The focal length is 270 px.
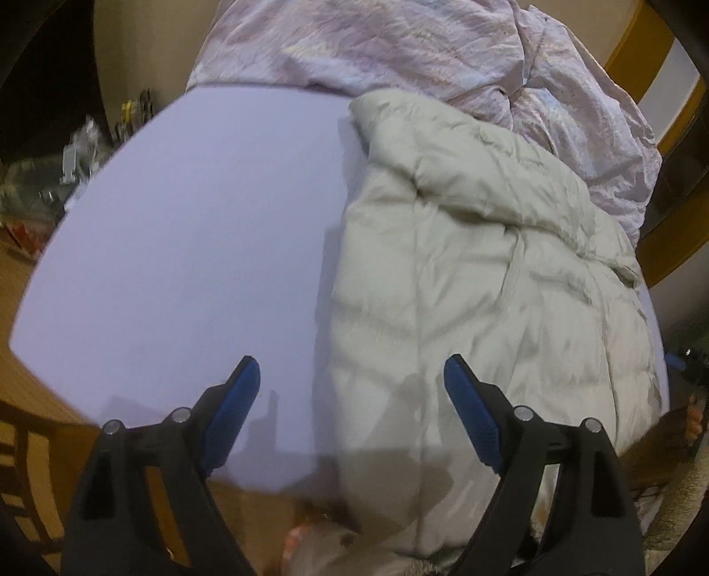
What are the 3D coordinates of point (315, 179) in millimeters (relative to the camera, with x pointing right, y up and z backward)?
(-36, 105, -245)

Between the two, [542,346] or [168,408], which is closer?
[168,408]

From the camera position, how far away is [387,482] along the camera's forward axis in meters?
0.108

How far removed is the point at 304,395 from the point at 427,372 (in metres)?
0.075

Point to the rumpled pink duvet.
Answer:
(399, 49)

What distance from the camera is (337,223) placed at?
22.5 cm

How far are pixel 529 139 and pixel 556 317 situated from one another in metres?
0.430

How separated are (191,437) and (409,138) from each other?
0.264 m

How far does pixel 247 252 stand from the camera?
19.2 cm

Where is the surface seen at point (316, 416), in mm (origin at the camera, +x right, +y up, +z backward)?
(-22, -77, -152)

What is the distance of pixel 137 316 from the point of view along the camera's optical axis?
147mm

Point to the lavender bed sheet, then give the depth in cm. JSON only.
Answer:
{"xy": [200, 248], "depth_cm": 18.3}

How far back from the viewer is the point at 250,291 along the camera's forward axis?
178 millimetres

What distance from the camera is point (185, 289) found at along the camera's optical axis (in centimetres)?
16.6

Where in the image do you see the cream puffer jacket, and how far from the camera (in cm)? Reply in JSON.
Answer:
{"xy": [488, 275], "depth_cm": 17.8}

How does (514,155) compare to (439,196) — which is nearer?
(439,196)

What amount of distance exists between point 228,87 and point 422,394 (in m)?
0.491

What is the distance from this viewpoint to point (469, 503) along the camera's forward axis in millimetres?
105

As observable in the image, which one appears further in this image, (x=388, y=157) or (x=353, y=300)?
(x=388, y=157)

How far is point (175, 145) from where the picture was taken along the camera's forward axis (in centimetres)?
23.2
